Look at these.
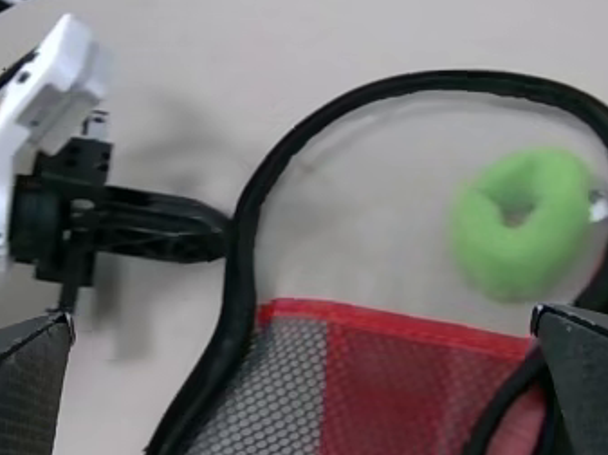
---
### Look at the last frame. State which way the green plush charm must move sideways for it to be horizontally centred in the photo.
left

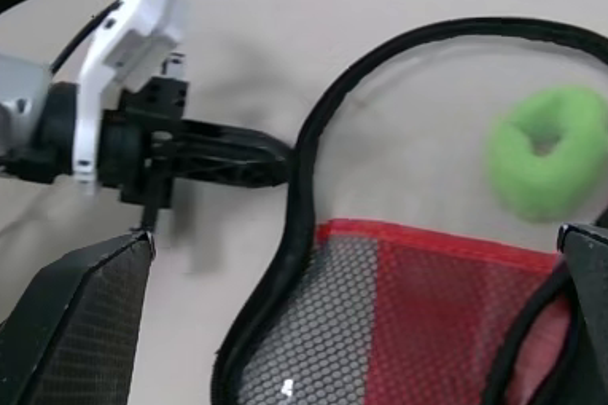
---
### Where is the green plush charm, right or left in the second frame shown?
right

